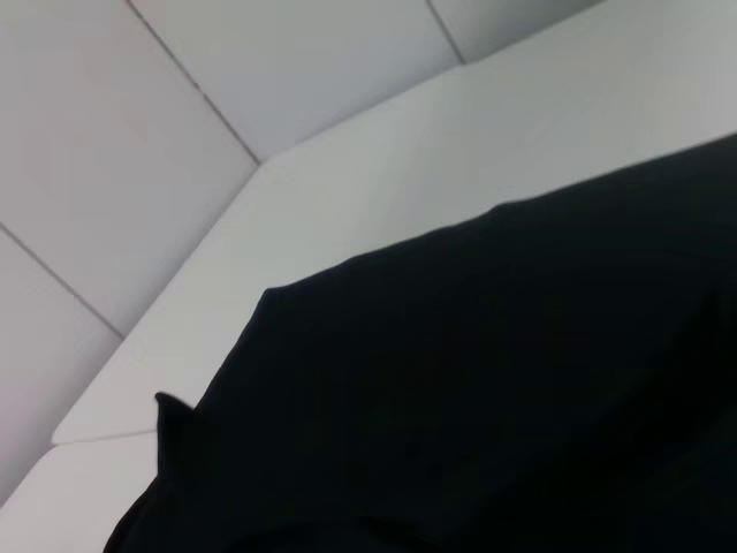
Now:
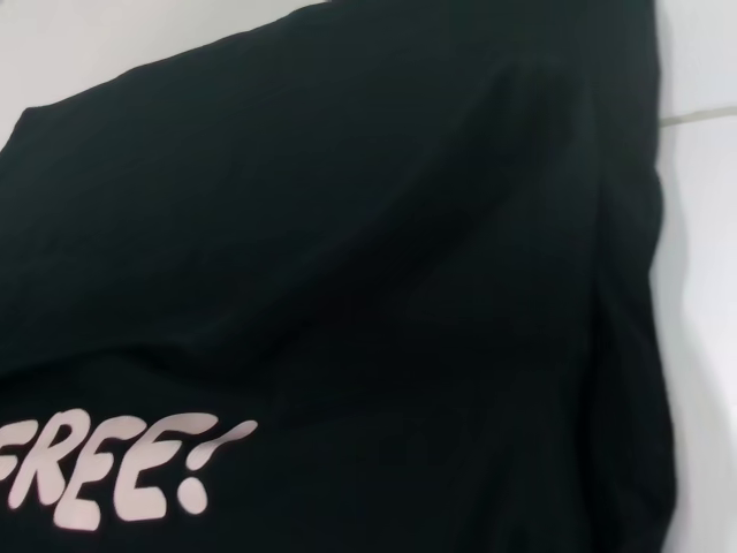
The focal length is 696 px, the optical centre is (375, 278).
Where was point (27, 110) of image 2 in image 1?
[266, 290]
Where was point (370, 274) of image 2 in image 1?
[591, 467]
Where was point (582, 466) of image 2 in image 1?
out of view
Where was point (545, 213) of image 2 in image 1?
out of view
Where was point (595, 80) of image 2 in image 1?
out of view
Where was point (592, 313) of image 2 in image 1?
out of view
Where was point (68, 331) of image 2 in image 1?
[309, 502]
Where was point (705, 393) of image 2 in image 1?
out of view
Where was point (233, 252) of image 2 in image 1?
[453, 435]
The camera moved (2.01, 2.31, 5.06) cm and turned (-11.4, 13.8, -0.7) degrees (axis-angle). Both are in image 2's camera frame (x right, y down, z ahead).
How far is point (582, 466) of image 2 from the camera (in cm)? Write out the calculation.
Match in image 1: out of view, so can't triangulate
Depth by eye: about 22.6 cm
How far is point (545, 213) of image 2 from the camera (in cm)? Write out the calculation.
Match in image 1: out of view, so can't triangulate
Depth by eye: about 29.0 cm
